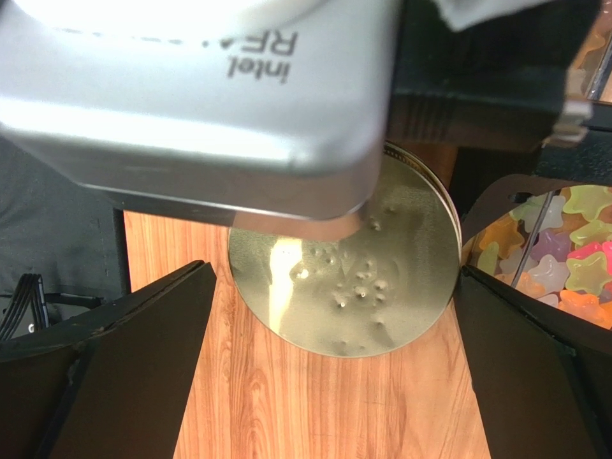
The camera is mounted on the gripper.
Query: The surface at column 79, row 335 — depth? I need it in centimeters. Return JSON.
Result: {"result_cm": 8.6}
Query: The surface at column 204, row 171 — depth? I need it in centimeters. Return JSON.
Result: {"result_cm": 4.2}
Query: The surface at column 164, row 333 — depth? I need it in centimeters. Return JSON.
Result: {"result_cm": 11.4}
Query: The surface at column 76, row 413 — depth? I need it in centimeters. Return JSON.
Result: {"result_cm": 7.6}
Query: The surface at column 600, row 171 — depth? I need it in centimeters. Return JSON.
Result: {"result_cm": 8.6}
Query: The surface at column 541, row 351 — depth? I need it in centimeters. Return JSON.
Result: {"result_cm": 8.3}
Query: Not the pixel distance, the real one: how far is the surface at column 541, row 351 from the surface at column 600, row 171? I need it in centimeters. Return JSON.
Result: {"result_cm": 4.2}
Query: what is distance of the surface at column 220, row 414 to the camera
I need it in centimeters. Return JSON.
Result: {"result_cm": 26.6}
